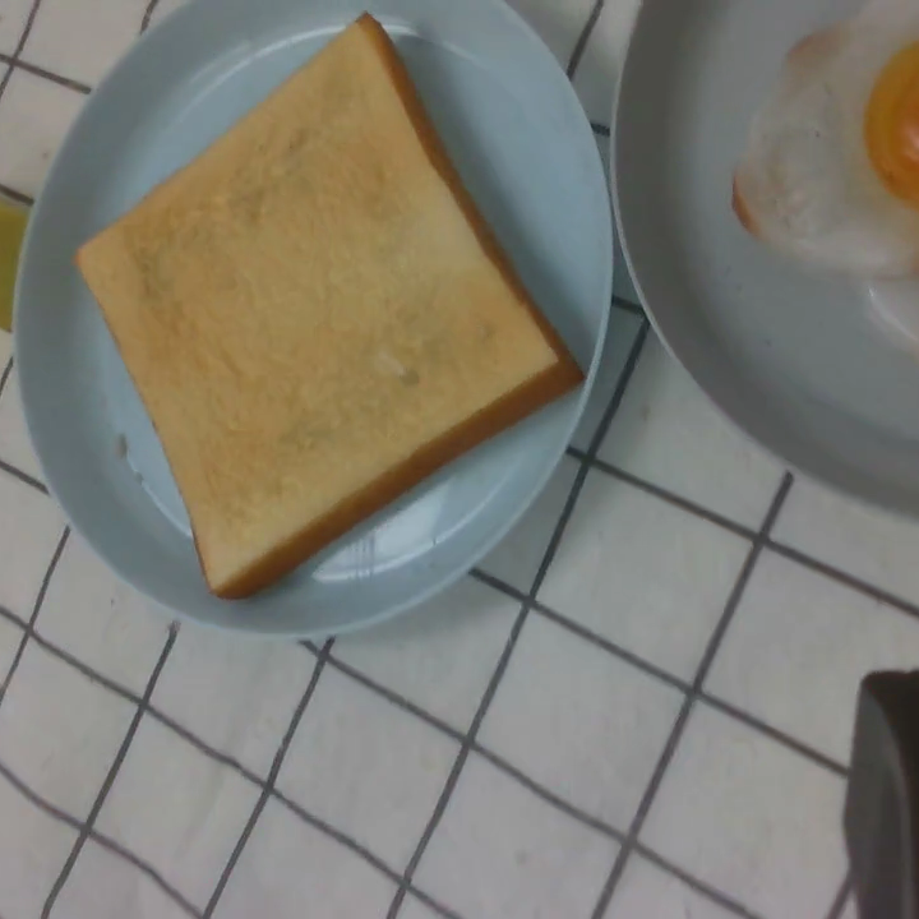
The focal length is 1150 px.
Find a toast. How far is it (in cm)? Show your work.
Location: (341, 346)
Opposite edges: (143, 400), (475, 208)
Size in the image = sqrt((475 - 143)**2 + (400 - 208)**2) = 384 px
Physical size ~ 11.1 cm
Distance from the camera = focal length * physical size / size in the image = 1150 * 11.1 / 384 = 33.2 cm
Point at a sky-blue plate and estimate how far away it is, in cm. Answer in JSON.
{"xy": [227, 46], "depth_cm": 34.9}
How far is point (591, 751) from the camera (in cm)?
29.2
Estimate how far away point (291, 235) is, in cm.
31.9
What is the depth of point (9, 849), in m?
0.357
